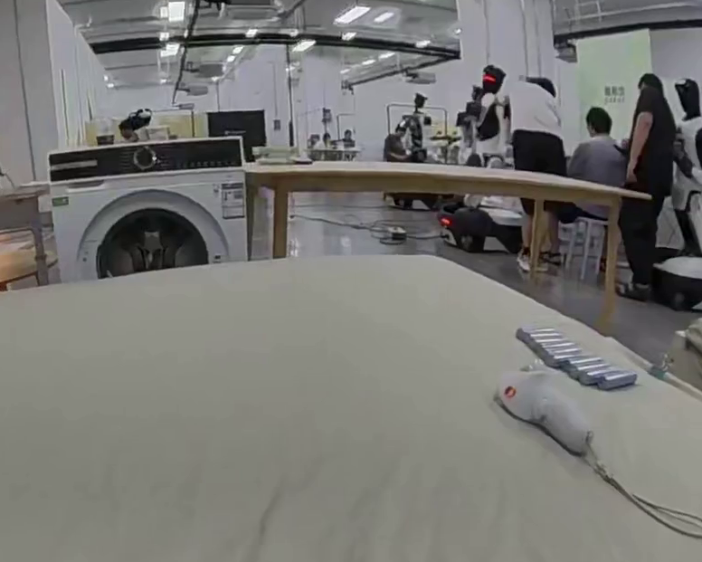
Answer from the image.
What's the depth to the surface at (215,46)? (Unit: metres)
7.70 m.
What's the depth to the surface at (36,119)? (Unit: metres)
5.30 m.
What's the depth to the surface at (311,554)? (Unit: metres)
0.31 m.
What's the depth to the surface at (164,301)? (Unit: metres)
0.81 m.
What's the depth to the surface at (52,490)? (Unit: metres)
0.33 m.
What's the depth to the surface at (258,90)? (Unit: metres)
7.96 m.
